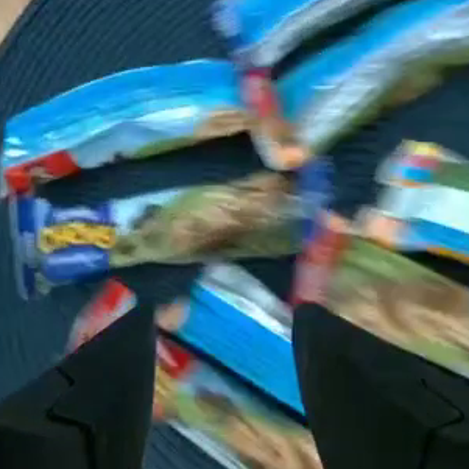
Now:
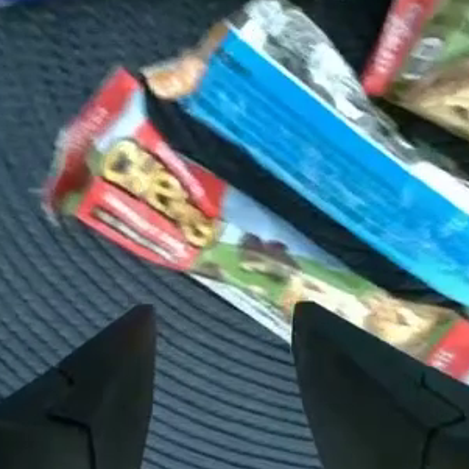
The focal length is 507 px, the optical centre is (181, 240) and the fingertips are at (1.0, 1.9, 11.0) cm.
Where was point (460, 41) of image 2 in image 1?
[351, 274]
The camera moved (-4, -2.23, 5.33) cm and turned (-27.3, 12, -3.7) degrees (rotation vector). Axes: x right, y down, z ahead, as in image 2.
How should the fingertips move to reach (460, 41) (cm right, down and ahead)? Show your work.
Same point in image 1: (351, 274)
Lens distortion: small
Corrected for the turn = (351, 274) rotated by (27.3, -12, 3.7) degrees = (252, 32)
Shift in x = 252 − 460 = -208 px
Pixels from centre = 252 − 181 = 71 px
Depth = (focal length × move right − pixels from centre × move ahead) ÷ shift = (507 × (-4) − 71 × 5.33) ÷ (-208) = (-2028 − 378.43) ÷ (-208) = -2406.43 ÷ (-208) = 11.6 cm
Right of the camera = (x − centre x) × depth ÷ focal length = (460 − 181) × 11.6 ÷ 507 = 6.4 cm
Down from the camera = (y − centre y) × depth ÷ focal length = (41 − 240) × 11.6 ÷ 507 = -4.6 cm
From the fingertips = (right, down, depth) − fingertips = (6.4, -4.6, 11.6) − (1.0, 1.9, 11.0) = (5.4, -6.5, 0.6) cm
Between the fingers? no
